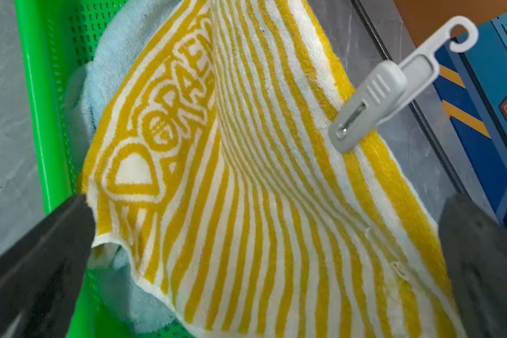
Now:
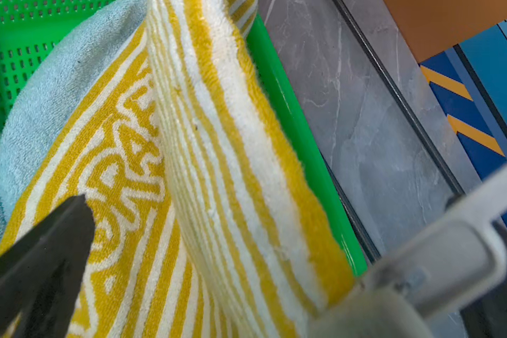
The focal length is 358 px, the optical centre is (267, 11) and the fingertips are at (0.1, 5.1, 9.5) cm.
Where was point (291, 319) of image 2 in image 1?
[318, 129]
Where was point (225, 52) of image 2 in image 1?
out of view
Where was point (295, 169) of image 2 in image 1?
[327, 43]
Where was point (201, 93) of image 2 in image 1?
[270, 6]
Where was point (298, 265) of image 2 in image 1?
[327, 89]
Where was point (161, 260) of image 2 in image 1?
[206, 163]
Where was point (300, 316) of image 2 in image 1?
[324, 124]
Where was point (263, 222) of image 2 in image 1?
[306, 72]
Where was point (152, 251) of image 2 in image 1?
[200, 156]
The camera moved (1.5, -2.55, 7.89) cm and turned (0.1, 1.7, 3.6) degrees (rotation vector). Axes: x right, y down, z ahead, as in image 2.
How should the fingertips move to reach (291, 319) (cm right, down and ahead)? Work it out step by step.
Same point in image 1: (318, 129)
Lens distortion: small
Without the rotation = (318, 129) rotated by (-0.1, -1.7, -3.6) degrees = (315, 126)
Disparity in y = 126 - 319 = -193 px
Pixels from centre = 126 - 11 = 115 px
Depth = (focal length * move down - pixels from centre * move ahead) / disparity = (358 * (-2.55) - 115 * 7.89) / (-193) = (-912.9 - 907.35) / (-193) = -1820.25 / (-193) = 9.4 cm
Right of the camera ~ 0.6 cm
Down from the camera ~ 7.6 cm
Offset = (right, down, depth) - fingertips = (0.6, 7.6, 9.4) - (0.1, 5.1, 9.5) = (0.5, 2.5, -0.1) cm
Between the fingers? no
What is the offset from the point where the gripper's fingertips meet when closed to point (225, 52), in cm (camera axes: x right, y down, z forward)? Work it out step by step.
Same point in image 1: out of view, so can't triangulate
Depth by eye ~ 11.4 cm
Right of the camera = (x - centre x) * depth / focal length = (225 - 267) * 11.4 / 358 = -1.3 cm
Down from the camera = (y - centre y) * depth / focal length = (52 - 11) * 11.4 / 358 = 1.3 cm
Offset = (right, down, depth) - fingertips = (-1.3, 1.3, 11.4) - (0.1, 5.1, 9.5) = (-1.4, -3.8, 1.9) cm
Between the fingers? no
